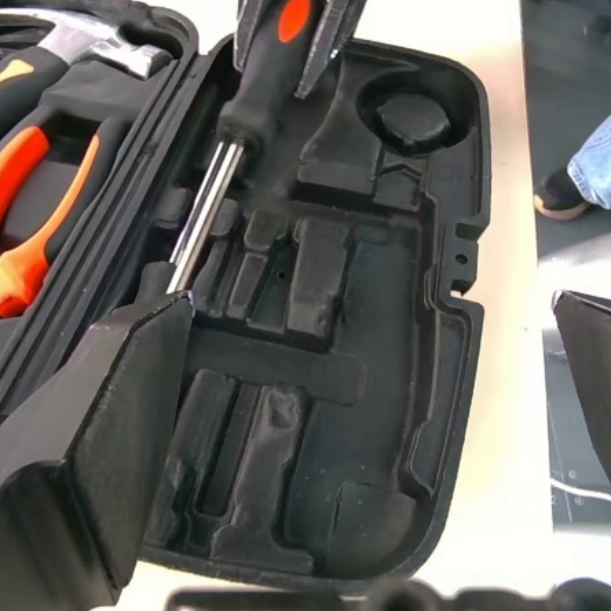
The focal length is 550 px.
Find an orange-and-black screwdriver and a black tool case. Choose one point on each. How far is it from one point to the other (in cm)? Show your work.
Orange-and-black screwdriver: pixel (281, 46), depth ≈ 21.8 cm
Black tool case: pixel (329, 355), depth ≈ 21.3 cm
Offset across the image ≈ 12.6 cm
Depth offset = 21.8 - 21.3 = 0.5 cm
Straight-line distance = √(offset across the image² + depth offset²) = √(12.6² + 0.5²) = 12.6 cm
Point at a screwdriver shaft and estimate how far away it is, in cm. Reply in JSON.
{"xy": [229, 153], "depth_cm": 21.3}
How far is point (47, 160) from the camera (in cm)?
24.5
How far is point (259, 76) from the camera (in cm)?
21.2
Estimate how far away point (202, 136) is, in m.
0.253
